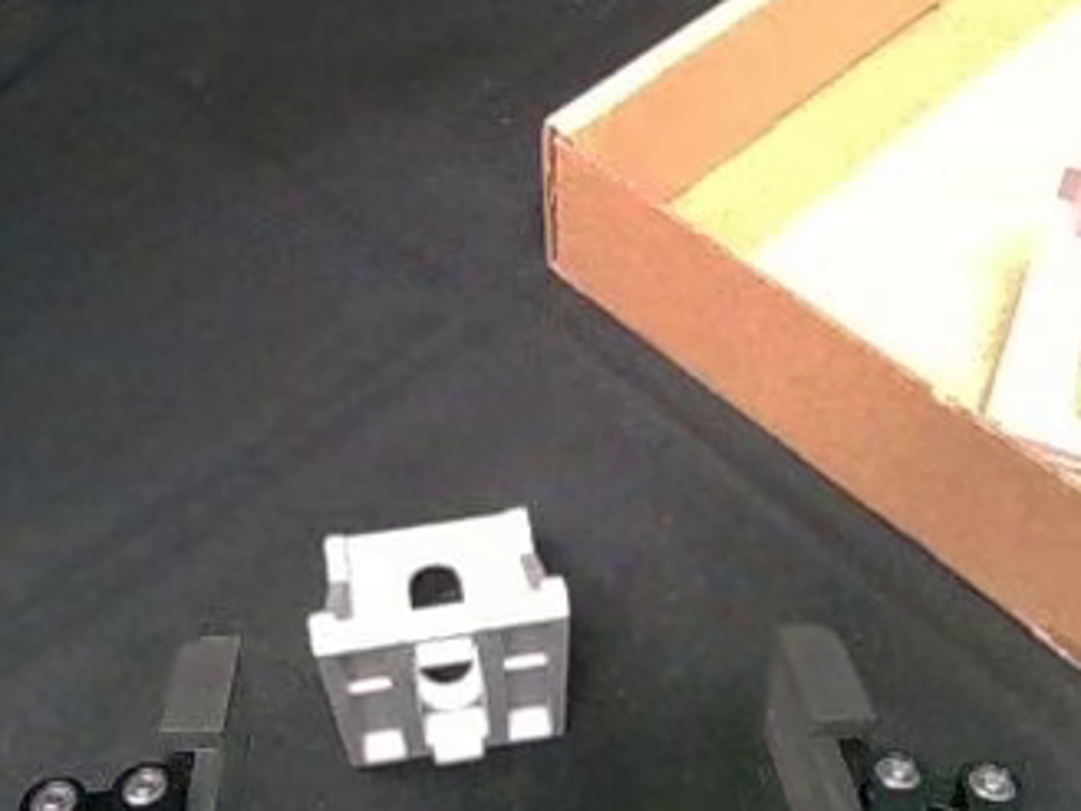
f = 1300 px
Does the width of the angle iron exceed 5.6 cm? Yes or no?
No
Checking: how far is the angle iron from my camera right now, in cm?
17.4 cm
